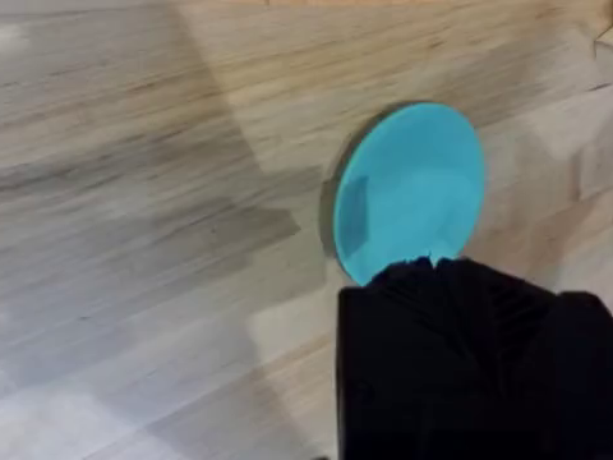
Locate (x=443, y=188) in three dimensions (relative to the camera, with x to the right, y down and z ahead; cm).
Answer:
(8.3, -2.5, 27.9)

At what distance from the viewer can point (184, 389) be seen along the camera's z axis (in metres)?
0.24

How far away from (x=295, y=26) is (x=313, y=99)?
3.3 centimetres

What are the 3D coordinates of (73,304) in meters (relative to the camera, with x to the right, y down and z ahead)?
(-0.096, 0.031, 0.197)

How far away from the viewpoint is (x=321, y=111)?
22.8 cm

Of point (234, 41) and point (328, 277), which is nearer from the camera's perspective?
point (234, 41)

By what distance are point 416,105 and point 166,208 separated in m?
0.14

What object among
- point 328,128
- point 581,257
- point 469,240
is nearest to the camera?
point 328,128

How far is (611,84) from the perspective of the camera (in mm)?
348

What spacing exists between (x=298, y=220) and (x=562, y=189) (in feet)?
0.78

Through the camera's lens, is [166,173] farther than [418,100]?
No

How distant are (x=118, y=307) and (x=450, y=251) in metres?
0.20

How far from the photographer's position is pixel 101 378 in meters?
0.21

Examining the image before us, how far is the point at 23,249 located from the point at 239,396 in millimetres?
133

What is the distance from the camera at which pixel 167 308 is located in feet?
0.72

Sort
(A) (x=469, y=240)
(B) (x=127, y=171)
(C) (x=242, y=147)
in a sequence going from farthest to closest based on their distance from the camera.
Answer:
(A) (x=469, y=240) → (C) (x=242, y=147) → (B) (x=127, y=171)

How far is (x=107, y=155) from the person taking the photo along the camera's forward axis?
0.609 feet

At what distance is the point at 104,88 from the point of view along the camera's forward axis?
0.584 feet

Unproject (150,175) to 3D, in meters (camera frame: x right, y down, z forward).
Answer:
(-0.065, -0.022, 0.196)

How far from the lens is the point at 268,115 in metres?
0.21

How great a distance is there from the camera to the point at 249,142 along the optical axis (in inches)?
8.42

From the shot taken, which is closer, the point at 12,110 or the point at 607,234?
the point at 12,110

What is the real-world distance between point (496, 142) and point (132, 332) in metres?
0.24
